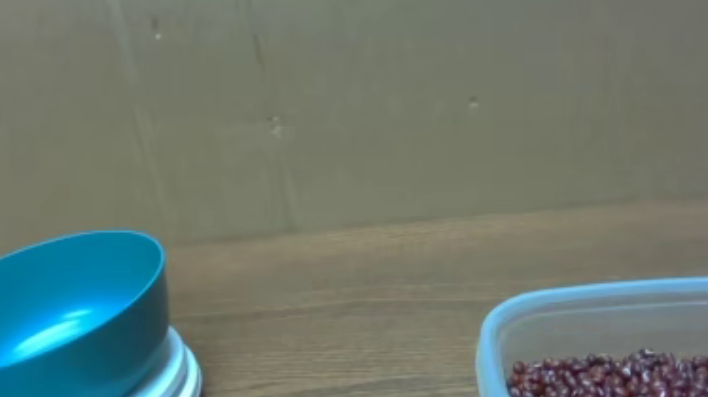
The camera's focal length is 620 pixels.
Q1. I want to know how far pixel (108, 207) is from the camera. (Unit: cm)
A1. 66.7

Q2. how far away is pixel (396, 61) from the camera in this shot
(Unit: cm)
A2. 58.0

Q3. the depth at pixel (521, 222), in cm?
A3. 59.2

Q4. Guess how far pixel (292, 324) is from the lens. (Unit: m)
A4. 0.481

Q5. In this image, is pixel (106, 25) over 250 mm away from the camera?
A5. Yes

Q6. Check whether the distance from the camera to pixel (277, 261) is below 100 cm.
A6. Yes

